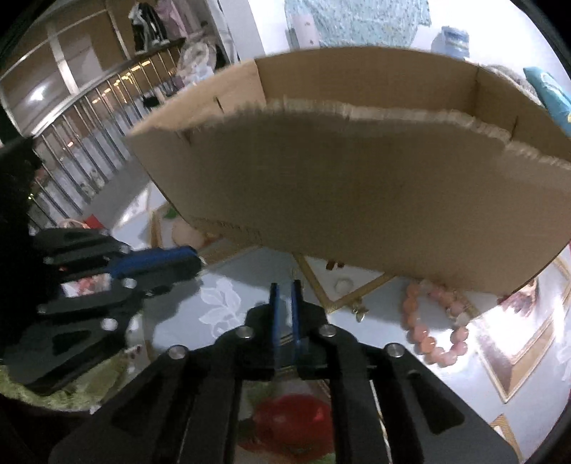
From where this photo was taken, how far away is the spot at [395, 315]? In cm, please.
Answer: Around 12.0 cm.
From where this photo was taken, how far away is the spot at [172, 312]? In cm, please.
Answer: Around 15.9 cm.
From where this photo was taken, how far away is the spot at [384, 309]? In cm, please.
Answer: Around 12.4 cm.
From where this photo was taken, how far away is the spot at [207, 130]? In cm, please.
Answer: Around 9.1 cm.
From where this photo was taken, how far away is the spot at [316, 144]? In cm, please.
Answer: Around 7.8 cm.
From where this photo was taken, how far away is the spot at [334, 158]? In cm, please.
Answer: Around 8.1 cm.
